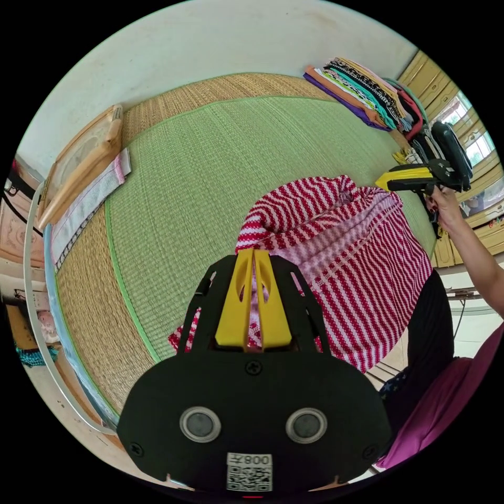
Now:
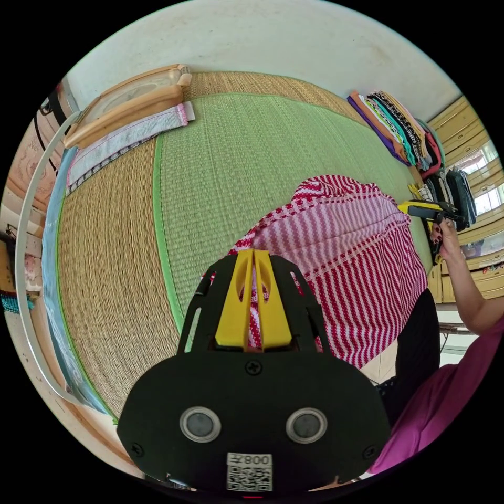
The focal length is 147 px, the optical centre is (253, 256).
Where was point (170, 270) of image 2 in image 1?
[144, 332]
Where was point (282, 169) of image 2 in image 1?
[222, 200]
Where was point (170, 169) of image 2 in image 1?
[120, 238]
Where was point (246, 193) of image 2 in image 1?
[187, 245]
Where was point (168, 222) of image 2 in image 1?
[131, 291]
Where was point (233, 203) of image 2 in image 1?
[177, 260]
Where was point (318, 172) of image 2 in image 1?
[268, 186]
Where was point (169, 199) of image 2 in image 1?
[126, 270]
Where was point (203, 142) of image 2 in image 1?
[141, 196]
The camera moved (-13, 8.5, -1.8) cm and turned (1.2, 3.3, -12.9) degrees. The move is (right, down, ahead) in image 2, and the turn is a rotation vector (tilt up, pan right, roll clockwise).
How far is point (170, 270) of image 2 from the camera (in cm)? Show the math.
Match in image 1: (144, 332)
Lens distortion: too large to triangulate
Depth by eye ~ 24.4 cm
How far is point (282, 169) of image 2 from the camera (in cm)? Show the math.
Match in image 1: (222, 200)
Lens distortion: too large to triangulate
Depth by eye ~ 32.9 cm
